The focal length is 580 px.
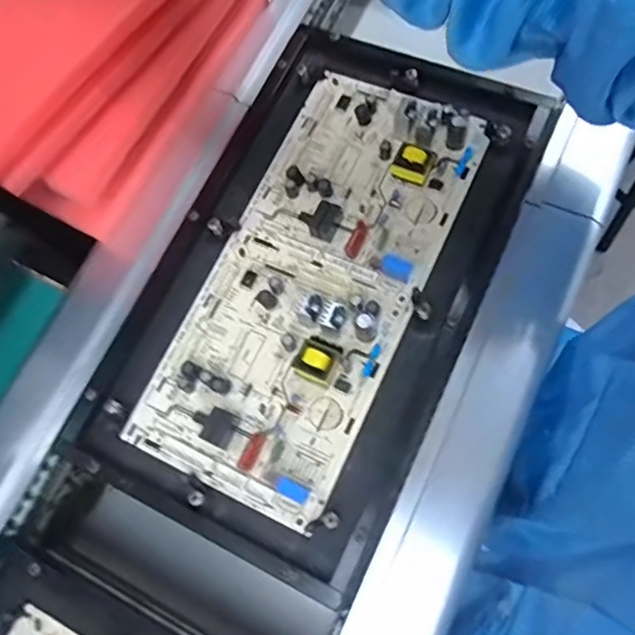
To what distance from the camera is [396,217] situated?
37.3cm

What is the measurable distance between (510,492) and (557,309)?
11.5 cm

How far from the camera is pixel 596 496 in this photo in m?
0.27

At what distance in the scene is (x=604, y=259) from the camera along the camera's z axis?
1037 millimetres

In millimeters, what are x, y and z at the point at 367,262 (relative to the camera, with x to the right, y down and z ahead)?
(32, -35, 368)

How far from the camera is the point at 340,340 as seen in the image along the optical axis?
35.4 cm

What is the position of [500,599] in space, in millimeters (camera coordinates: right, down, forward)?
(98, 151, 309)

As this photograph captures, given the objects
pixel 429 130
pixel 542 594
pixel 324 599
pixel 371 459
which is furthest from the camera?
pixel 429 130

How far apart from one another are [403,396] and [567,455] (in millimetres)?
93

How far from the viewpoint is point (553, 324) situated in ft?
1.17

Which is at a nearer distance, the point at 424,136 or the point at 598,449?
the point at 598,449

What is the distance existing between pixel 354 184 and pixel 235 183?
8.0 centimetres

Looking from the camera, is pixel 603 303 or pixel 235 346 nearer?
pixel 235 346

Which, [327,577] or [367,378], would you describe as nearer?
[327,577]

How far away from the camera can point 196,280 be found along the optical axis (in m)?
0.38

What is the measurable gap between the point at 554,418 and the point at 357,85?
0.854 feet

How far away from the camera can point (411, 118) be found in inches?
14.75

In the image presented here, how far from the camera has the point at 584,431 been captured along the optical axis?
300mm

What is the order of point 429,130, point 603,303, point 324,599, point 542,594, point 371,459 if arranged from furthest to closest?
point 603,303 > point 429,130 > point 371,459 > point 324,599 > point 542,594

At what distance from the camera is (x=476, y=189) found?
375 mm

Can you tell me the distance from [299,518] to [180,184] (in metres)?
0.25

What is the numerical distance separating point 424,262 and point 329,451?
0.13 metres

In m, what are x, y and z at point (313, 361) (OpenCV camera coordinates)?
(-0.002, 0.025, 0.331)
